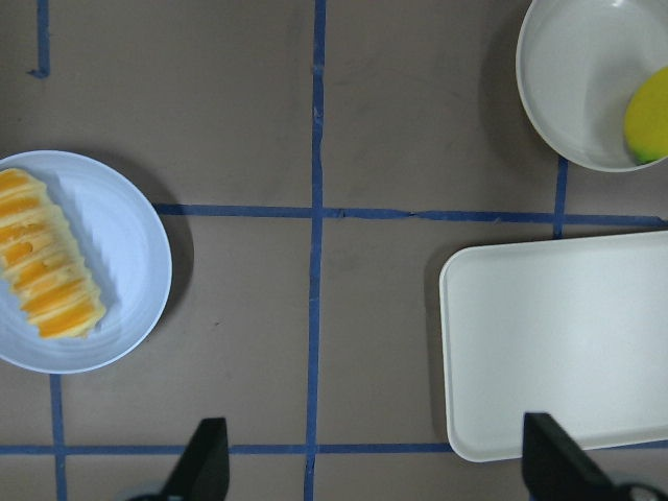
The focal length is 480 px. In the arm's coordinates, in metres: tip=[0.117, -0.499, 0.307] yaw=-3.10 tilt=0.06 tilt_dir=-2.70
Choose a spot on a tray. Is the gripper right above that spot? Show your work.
Tray: pixel (555, 326)
Going straight down, the gripper lands at: (331, 288)
Offset right in the image ≈ 0.227 m
Offset up in the image ≈ -0.043 m
Image right, in the arm's axes = (cos(yaw), sin(yaw)) = (cos(-3.10), sin(-3.10)) = (-0.999, -0.042)
Image up, in the arm's axes = (-sin(yaw), cos(yaw)) = (0.042, -0.999)
Move = offset right × image right + offset up × image up = 0.227 × (-0.999, -0.042) + (-0.043) × (0.042, -0.999) = (-0.229, 0.033) m
New position = tip + move = (0.117, -0.499) + (-0.229, 0.033) = (-0.112, -0.466) m
Length of the move = √((-0.229)² + 0.033²) = 0.231 m
Lined up (within 0.02 m)? 0.231 ≥ 0.02, so no
